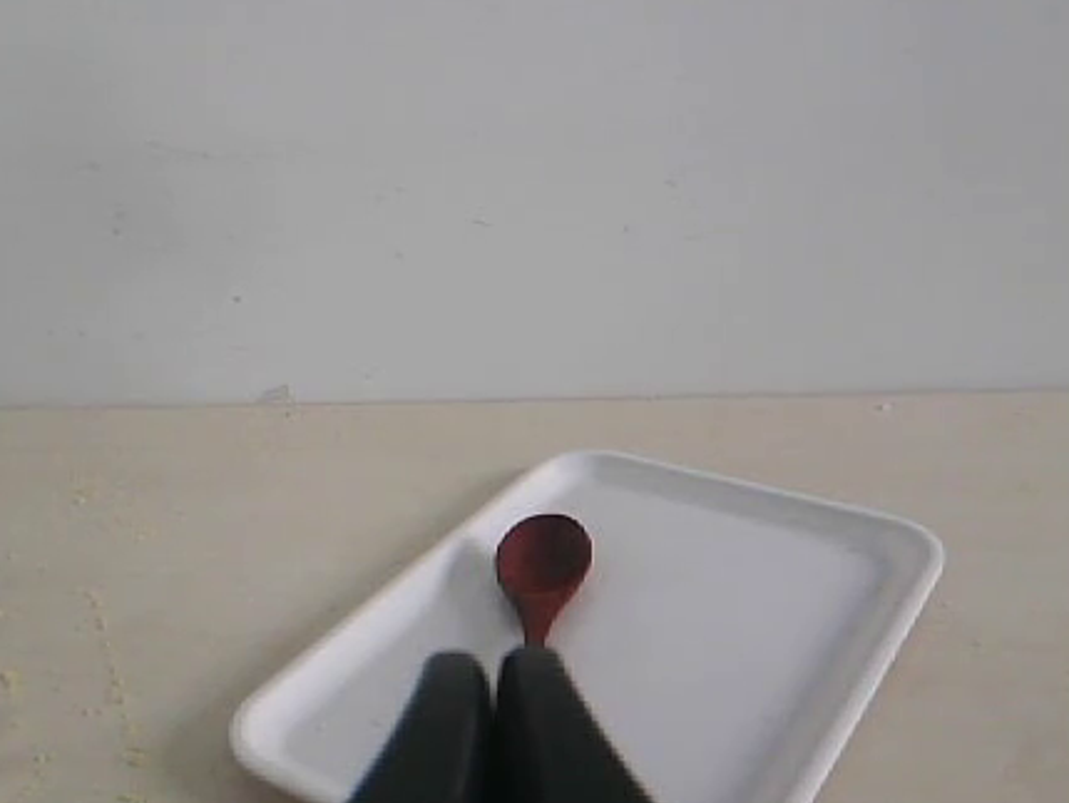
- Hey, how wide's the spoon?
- I'd estimate 3.9 cm.
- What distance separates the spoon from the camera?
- The depth is 52.6 cm.
